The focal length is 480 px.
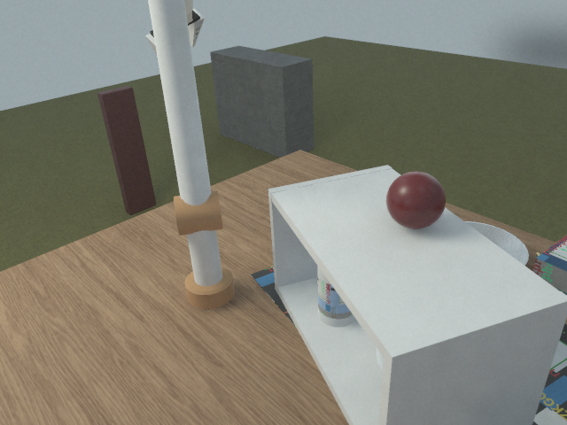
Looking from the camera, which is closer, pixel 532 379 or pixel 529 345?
pixel 529 345

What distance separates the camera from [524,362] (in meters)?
0.471

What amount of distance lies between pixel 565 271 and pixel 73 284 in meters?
0.750

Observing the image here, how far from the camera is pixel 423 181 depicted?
533mm

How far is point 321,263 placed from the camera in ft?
1.718

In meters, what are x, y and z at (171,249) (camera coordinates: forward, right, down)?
(0.881, -0.204, 0.067)

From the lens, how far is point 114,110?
2248mm

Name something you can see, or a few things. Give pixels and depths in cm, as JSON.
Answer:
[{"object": "ball", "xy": [415, 200], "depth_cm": 52.7}]

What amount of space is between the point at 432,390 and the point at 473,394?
2.20 inches

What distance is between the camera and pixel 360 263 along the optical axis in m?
0.514

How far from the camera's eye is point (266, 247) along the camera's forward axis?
871mm

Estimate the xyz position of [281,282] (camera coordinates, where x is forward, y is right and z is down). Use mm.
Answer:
(744, -3, 107)

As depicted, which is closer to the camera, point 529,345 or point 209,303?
point 529,345

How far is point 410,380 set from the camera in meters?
0.421

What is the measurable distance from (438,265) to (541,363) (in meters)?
0.138

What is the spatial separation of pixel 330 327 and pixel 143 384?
0.255m

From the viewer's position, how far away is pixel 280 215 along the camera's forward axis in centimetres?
68.7

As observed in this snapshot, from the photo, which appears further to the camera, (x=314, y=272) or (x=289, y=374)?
(x=314, y=272)
